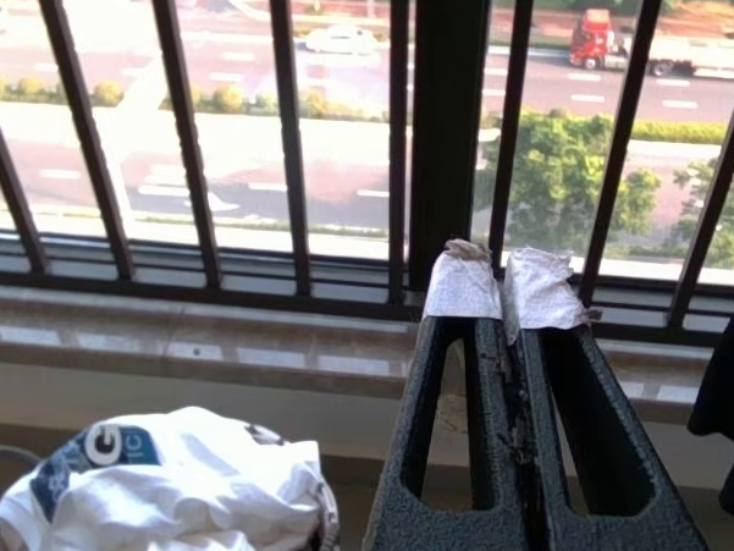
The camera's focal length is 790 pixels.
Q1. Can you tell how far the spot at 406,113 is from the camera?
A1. 38.3 inches

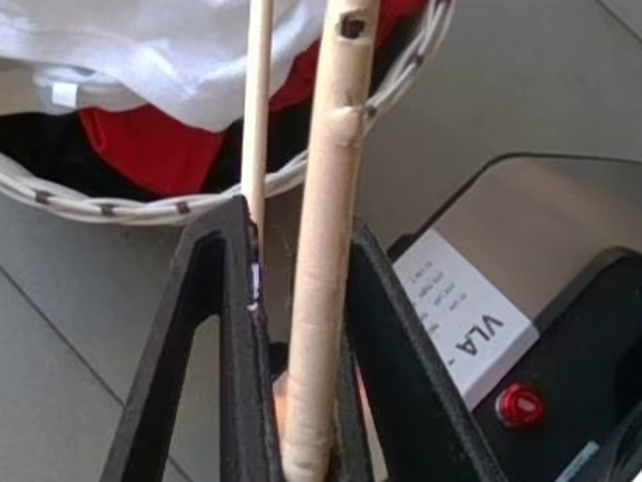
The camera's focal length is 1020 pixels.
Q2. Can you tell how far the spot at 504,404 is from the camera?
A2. 26.3 inches

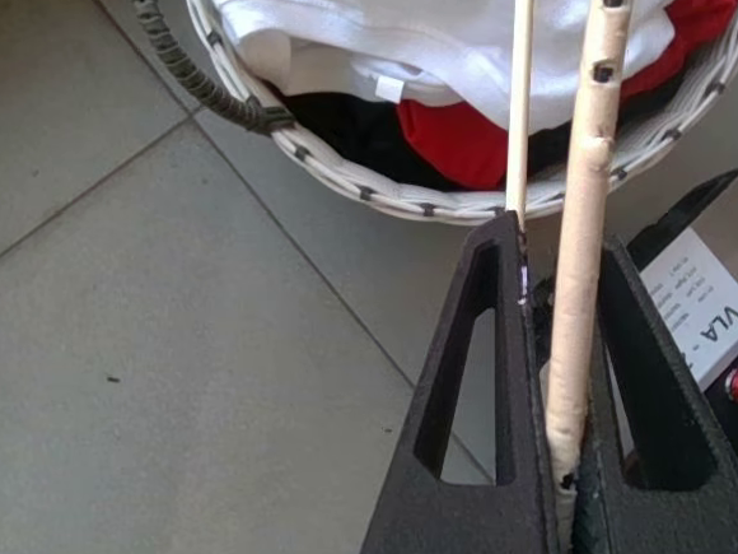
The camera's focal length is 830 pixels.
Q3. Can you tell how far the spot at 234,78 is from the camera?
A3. 19.2 inches

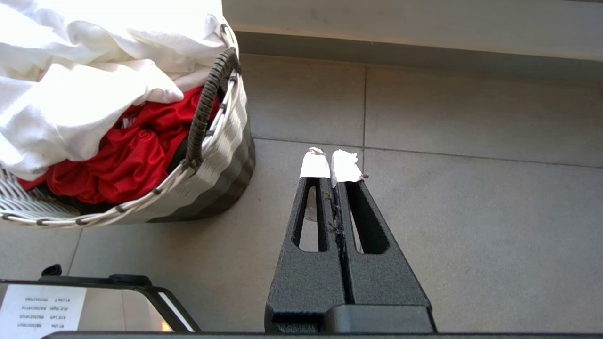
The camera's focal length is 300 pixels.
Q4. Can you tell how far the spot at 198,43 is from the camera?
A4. 15.1 inches

